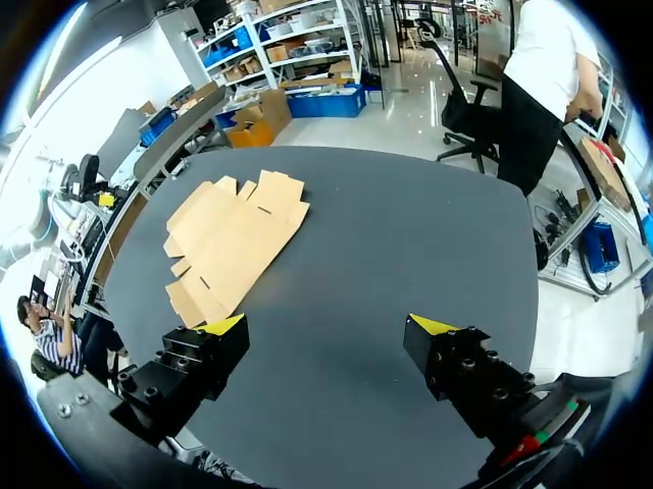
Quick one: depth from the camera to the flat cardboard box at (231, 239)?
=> about 40.9 centimeters
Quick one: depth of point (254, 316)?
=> about 31.6 centimeters
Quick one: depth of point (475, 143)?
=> about 116.1 centimeters
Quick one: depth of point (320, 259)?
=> about 34.4 centimeters
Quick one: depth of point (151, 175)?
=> about 135.8 centimeters
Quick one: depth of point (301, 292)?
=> about 32.1 centimeters
